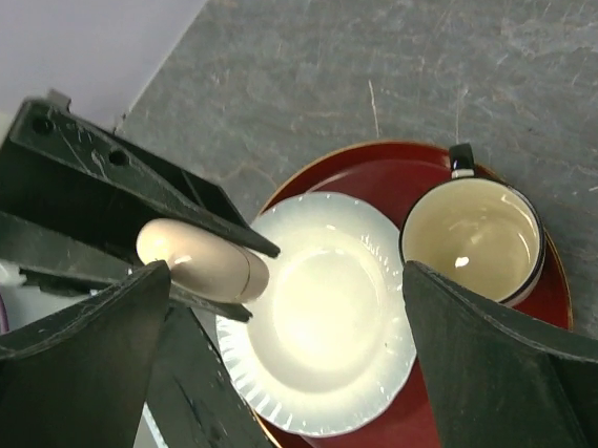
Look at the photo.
pixel <589, 212> depth (from camera)	12.3 inches.
pixel <489, 416> camera depth	3.5 inches.
pixel <57, 72>/pixel <128, 205> closer to camera	Pixel <128, 205>.
pixel <159, 191> camera depth	7.0 inches.
measured depth of pixel <64, 252>	6.9 inches.
pixel <227, 158> camera distance	20.5 inches.
